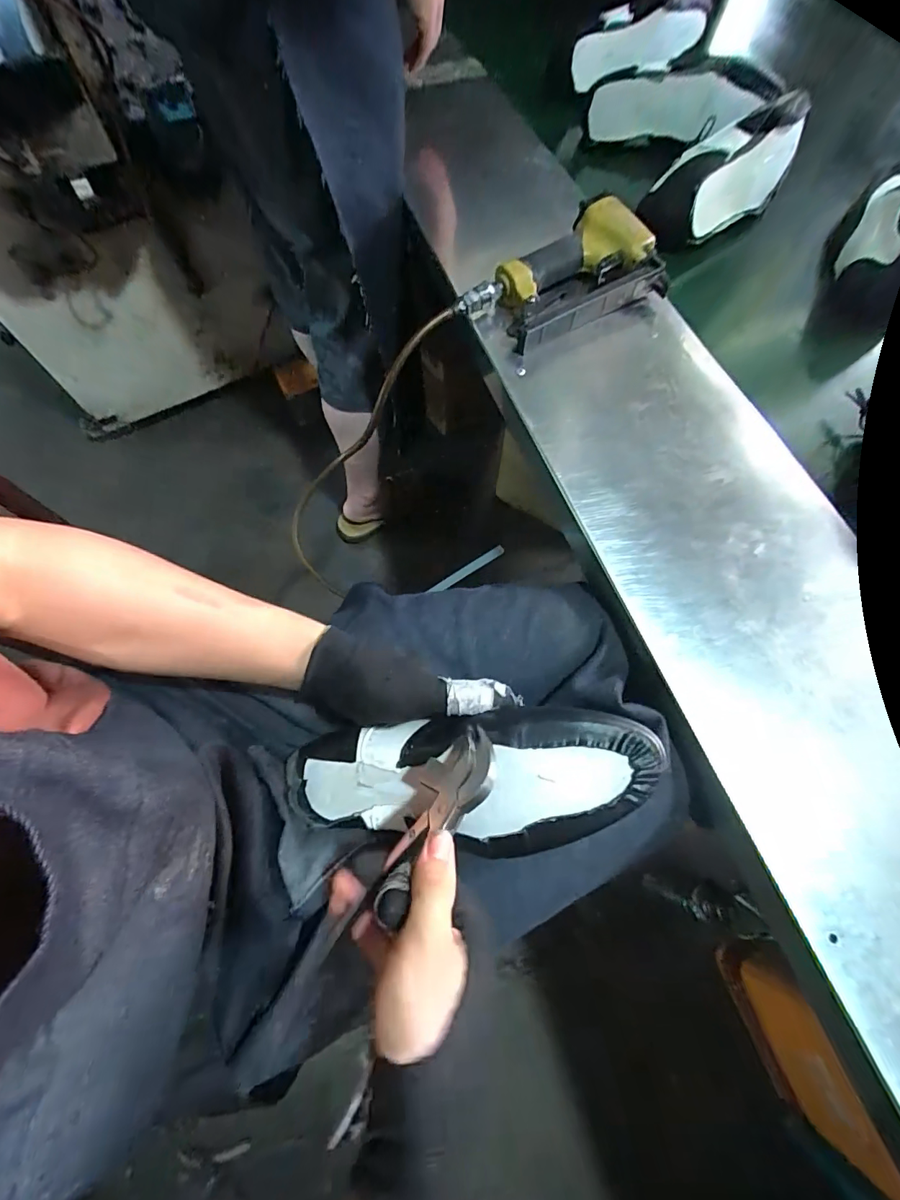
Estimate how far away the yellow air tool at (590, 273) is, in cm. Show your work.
Opposite edges: (505, 314), (653, 234)
Physical size across the line of sight ~ 18.5 cm
Size in pixels = sqrt((653 - 505)**2 + (314 - 234)**2) = 168 px
Focal length ~ 470 px
Distance = focal length * physical size / size in pixels = 470 * 18.5 / 168 = 51.8 cm
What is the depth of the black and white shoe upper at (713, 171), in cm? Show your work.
Opposite edges: (636, 212), (810, 110)
Physical size across the line of sight ~ 26.1 cm
Size in pixels = sqrt((810 - 636)**2 + (212 - 110)**2) = 202 px
Distance = focal length * physical size / size in pixels = 470 * 26.1 / 202 = 60.7 cm
